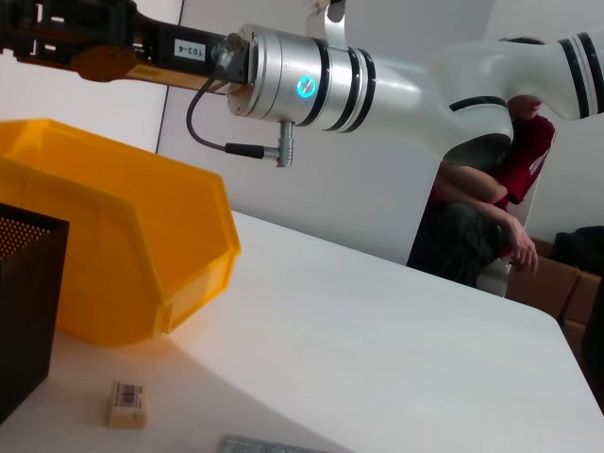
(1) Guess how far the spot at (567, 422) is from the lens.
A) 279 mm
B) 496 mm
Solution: B)
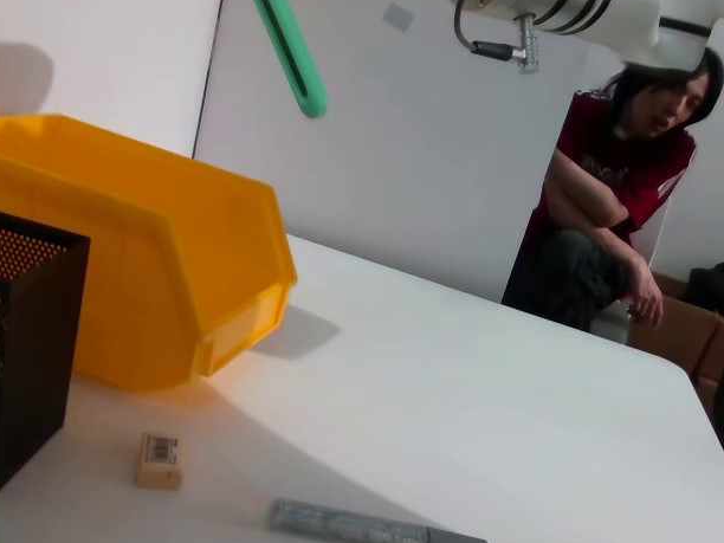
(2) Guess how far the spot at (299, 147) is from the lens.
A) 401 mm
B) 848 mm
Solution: B)
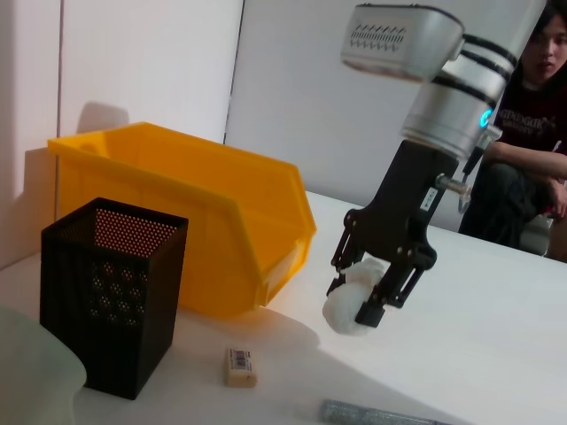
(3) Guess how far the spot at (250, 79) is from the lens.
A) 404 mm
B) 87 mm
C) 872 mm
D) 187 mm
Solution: C)
